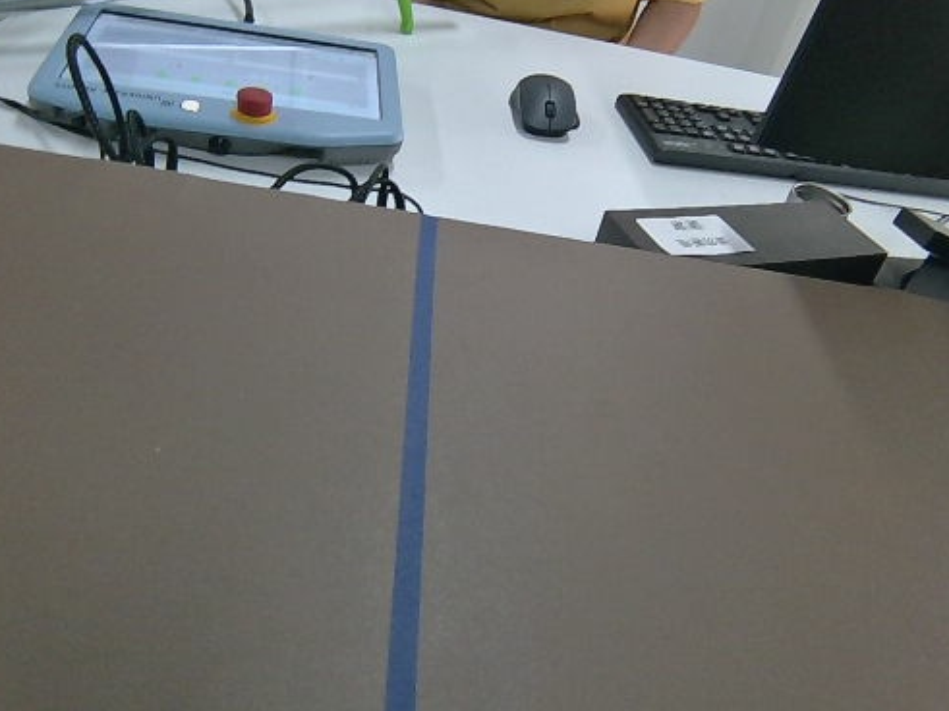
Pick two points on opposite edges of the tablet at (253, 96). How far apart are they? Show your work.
Actual size ≈ 29.3 cm
Endpoints: (42, 65), (401, 119)
Size in pixels = sqrt((401 - 42)^2 + (119 - 65)^2) = 363 px
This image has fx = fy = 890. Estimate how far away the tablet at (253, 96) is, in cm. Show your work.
Distance from the camera = focal length * actual size / size in pixels = 890 * 29.3 / 363 = 71.8 cm
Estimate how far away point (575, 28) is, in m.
1.32
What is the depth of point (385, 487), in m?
0.36
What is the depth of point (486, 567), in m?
0.34
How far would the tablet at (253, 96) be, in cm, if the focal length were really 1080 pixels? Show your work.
Distance from the camera = focal length * actual size / size in pixels = 1080 * 29.3 / 363 = 87.2 cm
